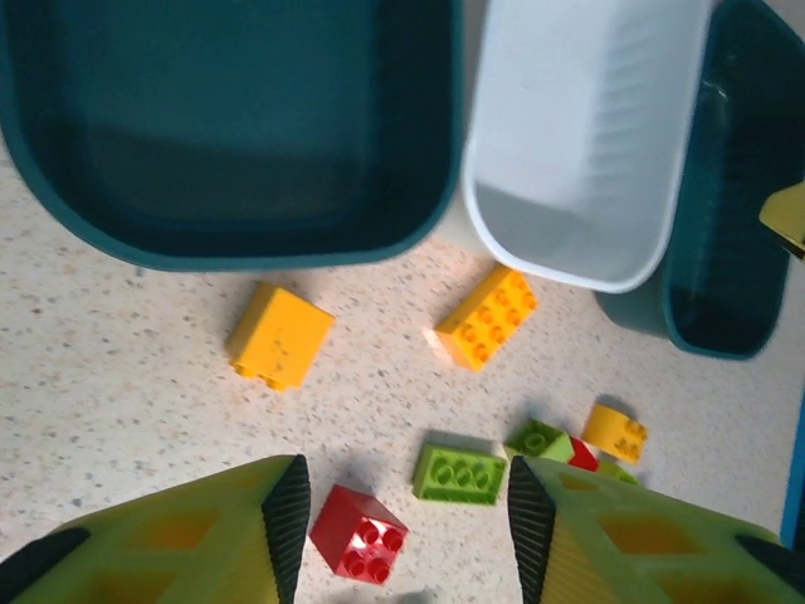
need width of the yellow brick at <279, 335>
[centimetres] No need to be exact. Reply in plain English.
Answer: The breadth of the yellow brick at <279, 335> is about 4cm.
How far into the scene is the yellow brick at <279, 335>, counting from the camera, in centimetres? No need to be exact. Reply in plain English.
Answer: The yellow brick at <279, 335> sits 22cm from the camera.
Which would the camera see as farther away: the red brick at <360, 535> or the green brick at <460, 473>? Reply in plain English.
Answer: As for the red brick at <360, 535> and the green brick at <460, 473>, the farther away is the green brick.
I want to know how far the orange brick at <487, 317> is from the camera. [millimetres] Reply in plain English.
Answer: The camera sees the orange brick at <487, 317> at a depth of 295mm.
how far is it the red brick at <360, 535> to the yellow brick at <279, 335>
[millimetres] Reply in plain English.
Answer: The yellow brick at <279, 335> lies at a distance from the red brick at <360, 535> of about 110mm.
